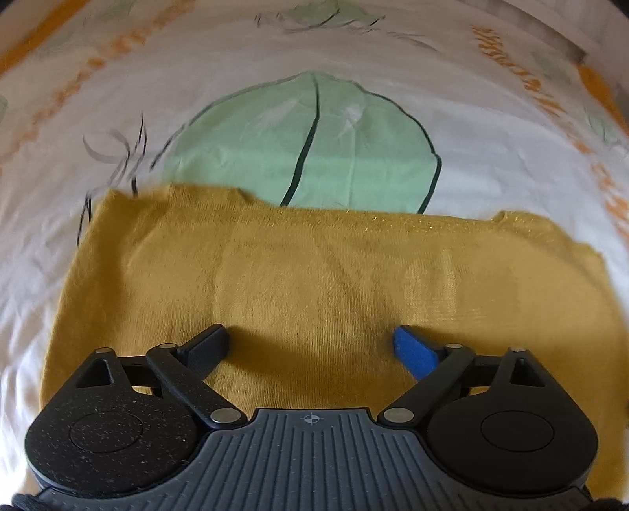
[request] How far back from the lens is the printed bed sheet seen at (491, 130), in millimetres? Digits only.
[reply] 242
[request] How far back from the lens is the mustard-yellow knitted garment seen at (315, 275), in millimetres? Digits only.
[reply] 149
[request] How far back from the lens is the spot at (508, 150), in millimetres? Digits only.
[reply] 227
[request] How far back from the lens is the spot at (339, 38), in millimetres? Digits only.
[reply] 352
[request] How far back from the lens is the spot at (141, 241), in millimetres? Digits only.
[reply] 161
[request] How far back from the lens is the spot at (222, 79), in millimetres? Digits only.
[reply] 274
